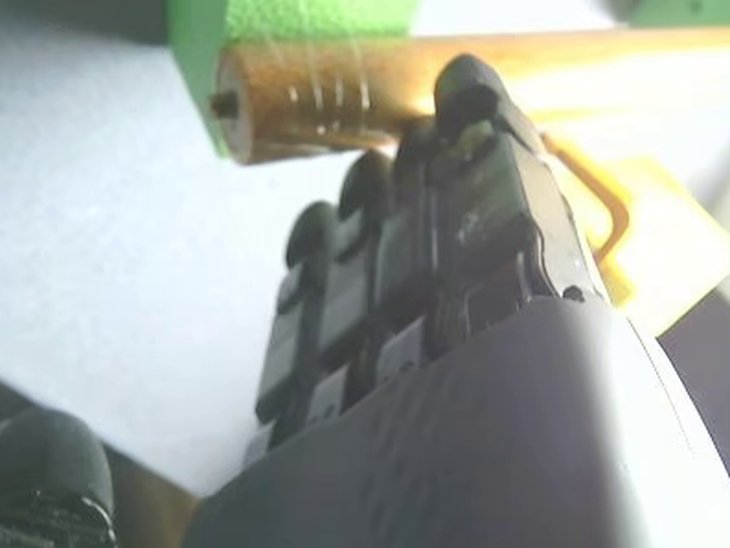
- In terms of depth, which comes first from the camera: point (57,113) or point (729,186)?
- Point (57,113) is closer to the camera.
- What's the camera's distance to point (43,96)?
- Maybe 0.216 meters.
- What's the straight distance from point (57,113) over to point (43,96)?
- Estimated: 0.009 meters.
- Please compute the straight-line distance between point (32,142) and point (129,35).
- Roughly 0.056 meters in a straight line.
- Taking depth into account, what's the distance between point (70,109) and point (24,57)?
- The distance is about 0.025 meters.
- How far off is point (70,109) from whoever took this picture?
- Point (70,109) sits about 0.225 meters away.
